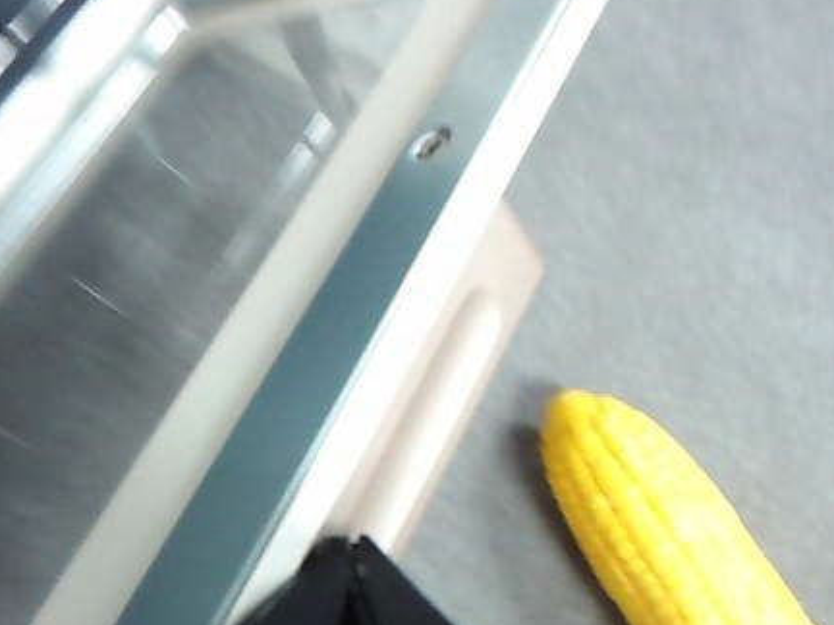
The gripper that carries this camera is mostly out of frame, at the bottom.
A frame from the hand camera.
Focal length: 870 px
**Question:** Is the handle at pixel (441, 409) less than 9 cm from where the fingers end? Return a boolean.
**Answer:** true

